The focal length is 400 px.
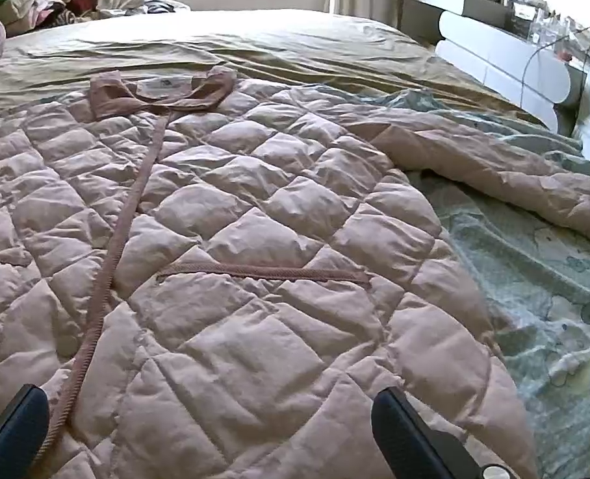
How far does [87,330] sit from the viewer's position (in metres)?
0.212

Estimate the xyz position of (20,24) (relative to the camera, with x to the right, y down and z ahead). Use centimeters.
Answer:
(-126.6, -113.0, 141.9)

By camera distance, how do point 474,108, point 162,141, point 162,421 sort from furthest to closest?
1. point 474,108
2. point 162,141
3. point 162,421

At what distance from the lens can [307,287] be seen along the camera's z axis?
0.252 meters

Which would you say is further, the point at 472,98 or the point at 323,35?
the point at 323,35

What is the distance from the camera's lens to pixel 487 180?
410 millimetres

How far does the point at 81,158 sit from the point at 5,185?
9.4 centimetres

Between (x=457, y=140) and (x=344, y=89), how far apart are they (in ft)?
0.923

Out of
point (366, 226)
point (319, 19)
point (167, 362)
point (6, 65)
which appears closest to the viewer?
point (167, 362)

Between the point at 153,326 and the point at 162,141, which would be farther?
the point at 162,141

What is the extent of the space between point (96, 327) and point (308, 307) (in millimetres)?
130

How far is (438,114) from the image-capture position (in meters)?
0.590

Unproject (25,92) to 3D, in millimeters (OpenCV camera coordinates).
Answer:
(-556, -340, 673)

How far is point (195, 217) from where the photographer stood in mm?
308

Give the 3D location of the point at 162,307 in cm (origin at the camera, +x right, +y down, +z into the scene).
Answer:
(-7.8, 4.1, 22.5)

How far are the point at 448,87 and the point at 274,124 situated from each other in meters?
0.517

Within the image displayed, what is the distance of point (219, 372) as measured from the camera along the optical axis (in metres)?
0.188

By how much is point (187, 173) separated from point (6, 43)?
1.616 metres

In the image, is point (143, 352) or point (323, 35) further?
point (323, 35)

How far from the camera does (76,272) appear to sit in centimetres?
24.3

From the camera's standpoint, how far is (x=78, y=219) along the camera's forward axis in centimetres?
29.8

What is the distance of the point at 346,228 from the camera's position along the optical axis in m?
0.311

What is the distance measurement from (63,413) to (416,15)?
306.6 cm
